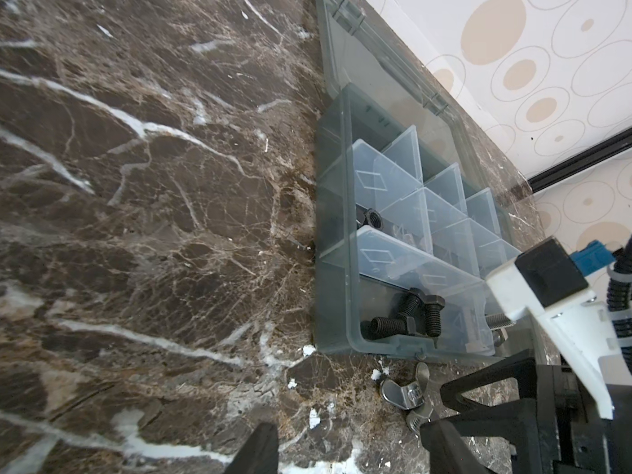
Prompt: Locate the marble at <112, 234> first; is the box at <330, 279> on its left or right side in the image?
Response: right

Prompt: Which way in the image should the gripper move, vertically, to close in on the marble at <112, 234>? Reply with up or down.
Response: up

